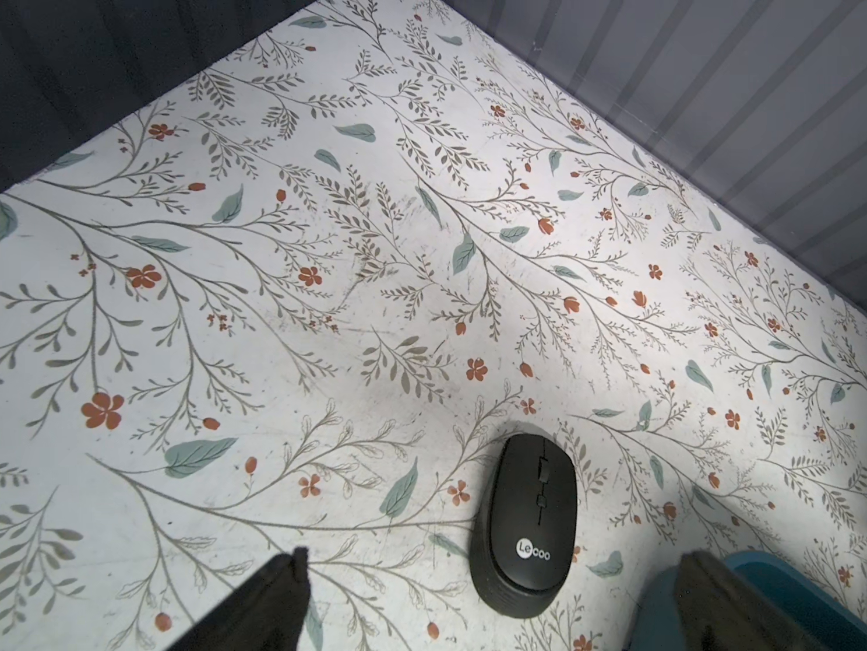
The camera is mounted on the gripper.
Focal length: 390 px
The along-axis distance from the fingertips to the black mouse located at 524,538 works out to 3.6 inches.
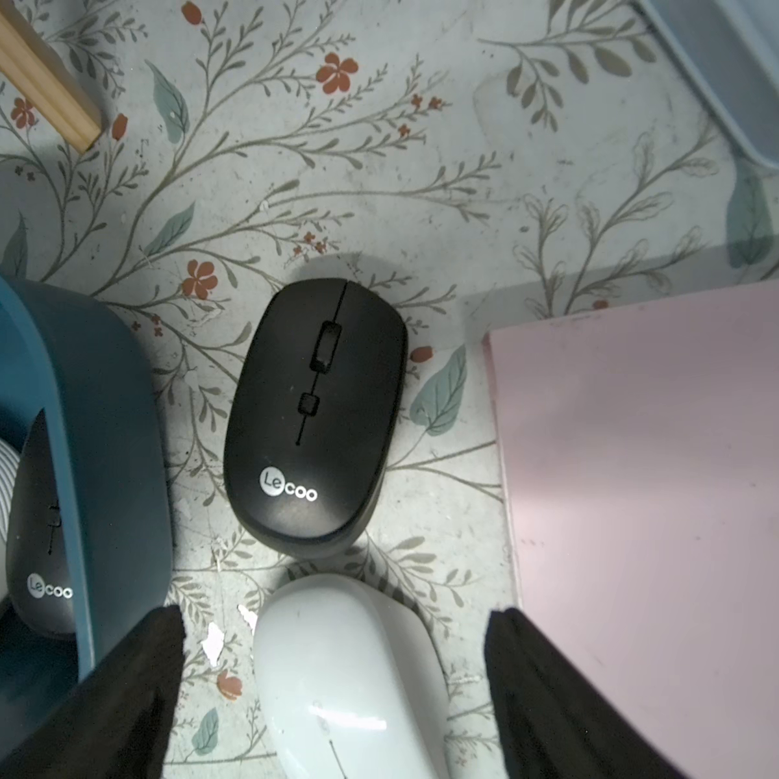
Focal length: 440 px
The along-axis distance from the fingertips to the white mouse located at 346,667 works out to 1.3 inches.
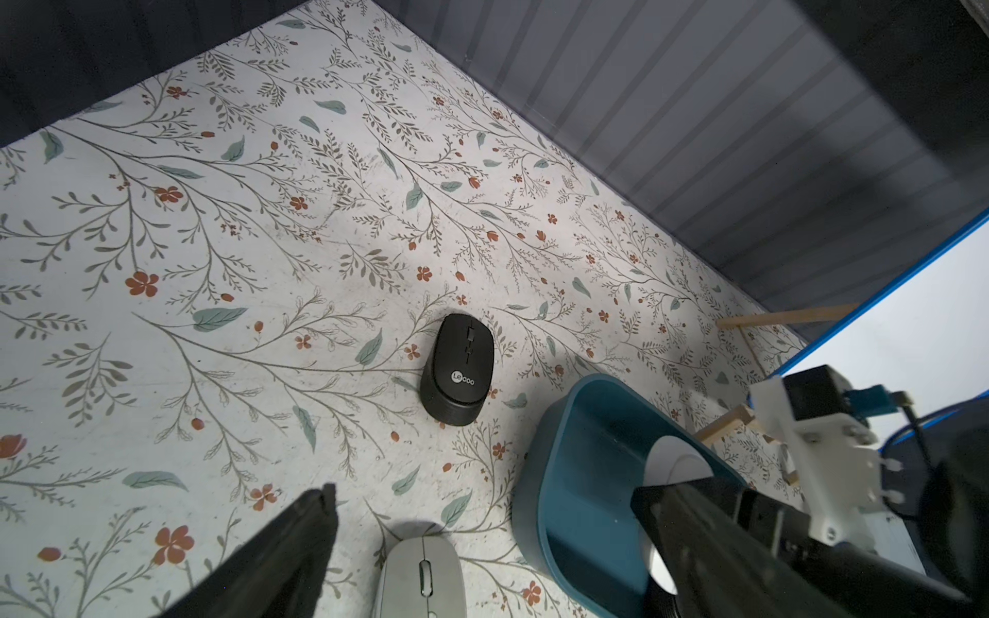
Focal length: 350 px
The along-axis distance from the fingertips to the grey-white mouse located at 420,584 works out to 2.4 inches.
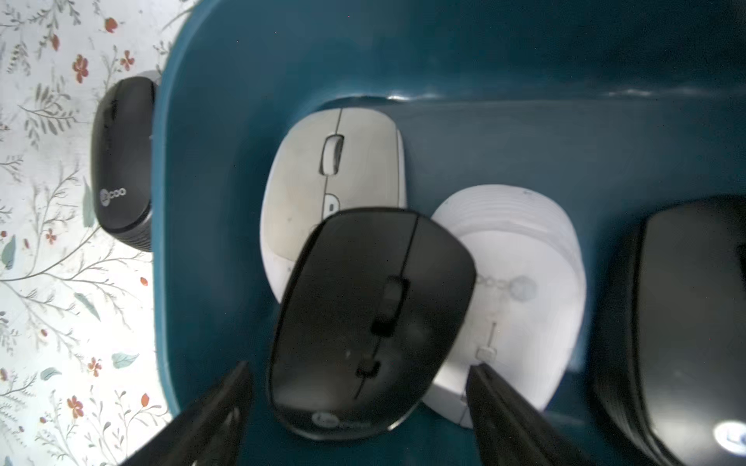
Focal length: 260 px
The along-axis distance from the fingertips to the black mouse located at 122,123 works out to 3.7 inches.
